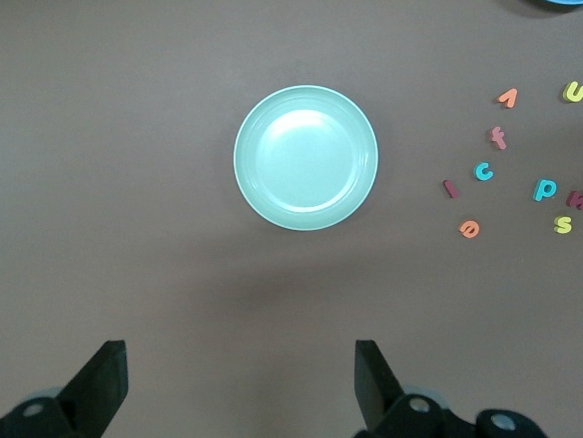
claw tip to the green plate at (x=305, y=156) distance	40.7 centimetres
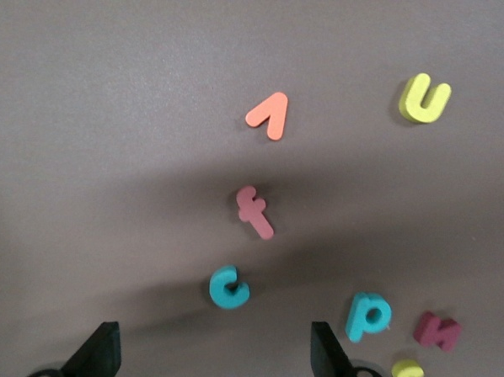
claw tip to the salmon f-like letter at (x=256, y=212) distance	6.7 centimetres
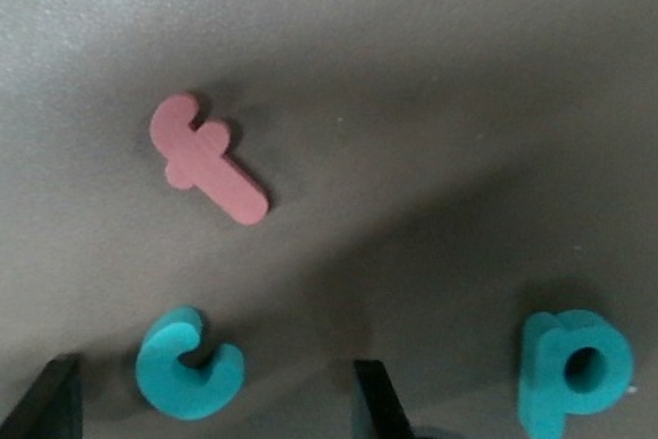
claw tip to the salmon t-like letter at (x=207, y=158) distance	6.7 centimetres
